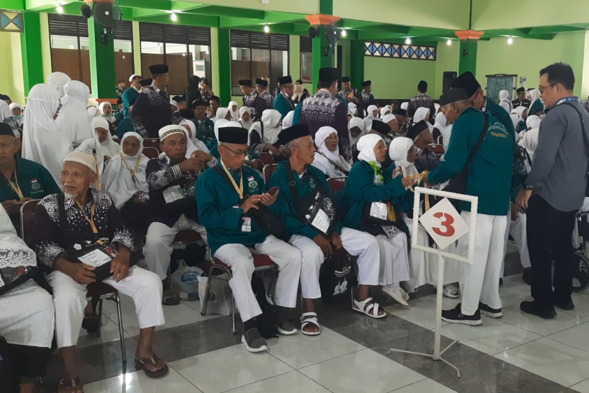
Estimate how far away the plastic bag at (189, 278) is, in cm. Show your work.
Edges: (184, 261), (184, 300)
Real size ≈ 28.5 cm
Size in pixels = 300 − 261 = 39 px
Focal length ≈ 600 px
Depth = focal length × real size ÷ size in pixels = 600 × 28.5 ÷ 39 = 438.5 cm
